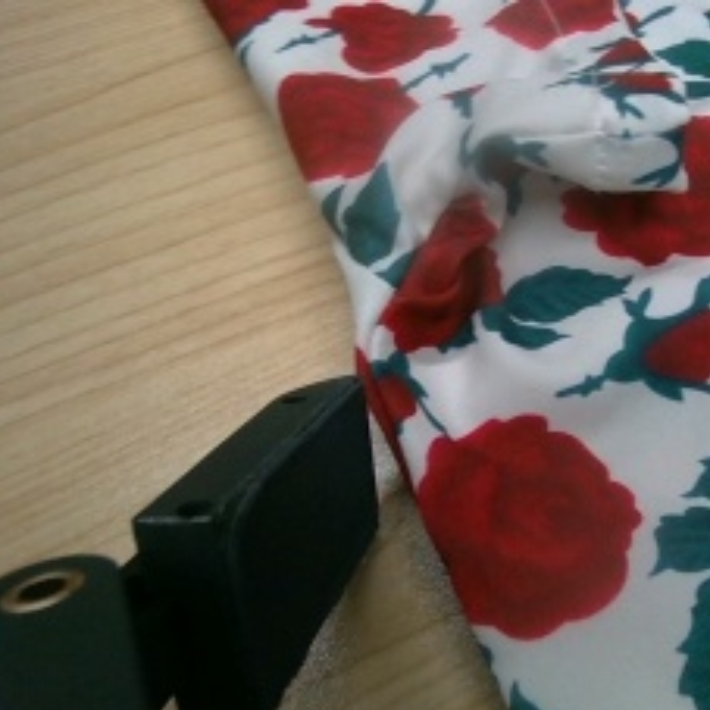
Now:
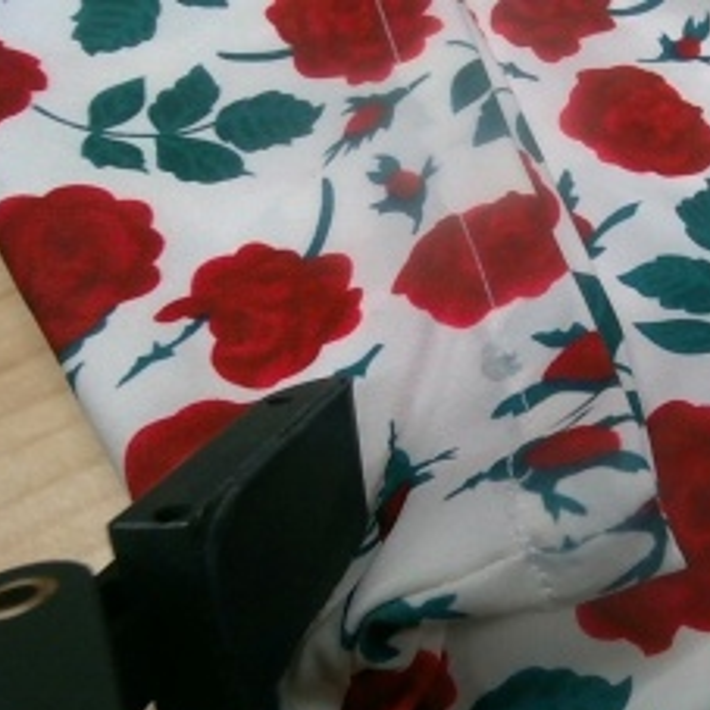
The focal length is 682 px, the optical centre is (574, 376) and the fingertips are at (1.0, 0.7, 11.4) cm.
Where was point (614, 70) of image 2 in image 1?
out of view
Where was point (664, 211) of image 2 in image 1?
[695, 13]
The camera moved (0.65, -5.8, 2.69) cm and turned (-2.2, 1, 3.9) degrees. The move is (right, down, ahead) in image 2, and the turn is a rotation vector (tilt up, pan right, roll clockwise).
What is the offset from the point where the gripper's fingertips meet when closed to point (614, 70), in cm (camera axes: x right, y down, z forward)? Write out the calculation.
Match in image 1: out of view, so can't triangulate
Depth by eye: about 13.7 cm
Right of the camera = (x - centre x) * depth / focal length = (614 - 574) * 13.7 / 682 = 0.8 cm
Down from the camera = (y - centre y) * depth / focal length = (70 - 376) * 13.7 / 682 = -6.1 cm
Offset = (right, down, depth) - fingertips = (0.8, -6.1, 13.7) - (1.0, 0.7, 11.4) = (-0.2, -6.8, 2.3) cm
Between the fingers? no
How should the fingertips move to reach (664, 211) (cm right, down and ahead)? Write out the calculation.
Match in image 1: (695, 13)
Lens distortion: small
Corrected for the turn = (695, 13) rotated by (2.2, -1, -3.9) degrees = (659, -27)
Disparity in y = -27 - 211 = -238 px
Pixels from centre = -27 - 376 = -403 px
Depth = (focal length * move down - pixels from centre * move ahead) / disparity = (682 * (-5.8) - (-403) * 2.69) / (-238) = (-3955.6 - (-1084.07)) / (-238) = -2871.53 / (-238) = 12.1 cm
Right of the camera = (x - centre x) * depth / focal length = (664 - 574) * 12.1 / 682 = 1.6 cm
Down from the camera = (y - centre y) * depth / focal length = (211 - 376) * 12.1 / 682 = -2.9 cm
Offset = (right, down, depth) - fingertips = (1.6, -2.9, 12.1) - (1.0, 0.7, 11.4) = (0.6, -3.6, 0.7) cm
Between the fingers? no
